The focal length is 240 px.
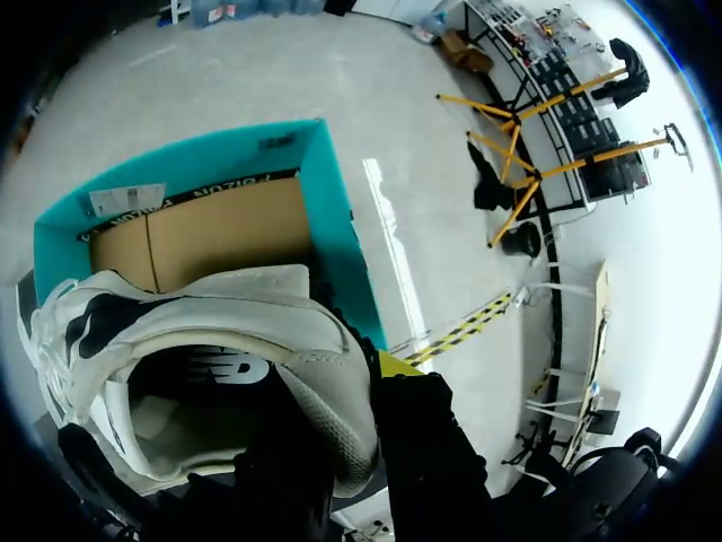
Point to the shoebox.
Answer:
[337,226]

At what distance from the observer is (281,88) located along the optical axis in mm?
1091

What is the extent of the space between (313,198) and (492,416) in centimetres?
233.6

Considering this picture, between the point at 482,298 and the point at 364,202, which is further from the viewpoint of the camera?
the point at 482,298

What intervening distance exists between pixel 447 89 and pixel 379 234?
63.93 inches

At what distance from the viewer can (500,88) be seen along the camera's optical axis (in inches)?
71.13

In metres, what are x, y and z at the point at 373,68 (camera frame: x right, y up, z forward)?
(0.094, 1.492, 1.355)

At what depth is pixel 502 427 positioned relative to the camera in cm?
169.7

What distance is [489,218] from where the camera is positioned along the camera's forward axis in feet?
5.411

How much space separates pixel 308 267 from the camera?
338mm

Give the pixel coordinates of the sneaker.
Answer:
[213, 339]

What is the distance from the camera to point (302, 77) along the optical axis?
1.145 meters

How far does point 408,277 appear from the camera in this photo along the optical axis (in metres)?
1.327

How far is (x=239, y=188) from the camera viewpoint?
304 millimetres

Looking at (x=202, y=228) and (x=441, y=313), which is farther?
(x=441, y=313)

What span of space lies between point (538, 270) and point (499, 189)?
3.300ft

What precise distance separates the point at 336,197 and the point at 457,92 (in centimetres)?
235.4

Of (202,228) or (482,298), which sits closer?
(202,228)

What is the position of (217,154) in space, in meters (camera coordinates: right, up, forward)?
(-0.151, 0.116, 0.197)
